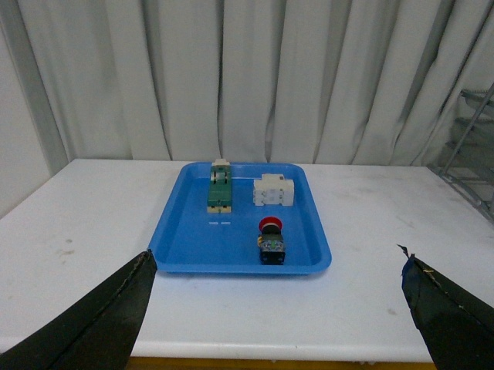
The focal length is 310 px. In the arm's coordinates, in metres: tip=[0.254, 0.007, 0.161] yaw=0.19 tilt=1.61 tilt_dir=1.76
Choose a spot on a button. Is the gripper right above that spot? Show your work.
Button: at (270, 240)
Going straight down, the gripper lands: below the image
Offset right in the image ~ 0.032 m
Offset up in the image ~ 0.294 m
Image right, in the arm's axes = (cos(yaw), sin(yaw)) = (cos(0.19), sin(0.19)) = (0.982, 0.189)
Image up, in the arm's axes = (-sin(yaw), cos(yaw)) = (-0.189, 0.982)
Move = offset right * image right + offset up * image up = 0.032 * (0.982, 0.189) + 0.294 * (-0.189, 0.982) = (-0.024, 0.295) m
New position = tip + move = (0.254, 0.007) + (-0.024, 0.295) = (0.230, 0.302) m
Length of the move = sqrt((-0.024)**2 + 0.295**2) = 0.296 m
Lined up (within 0.02 m)? 0.296 >= 0.02, so no
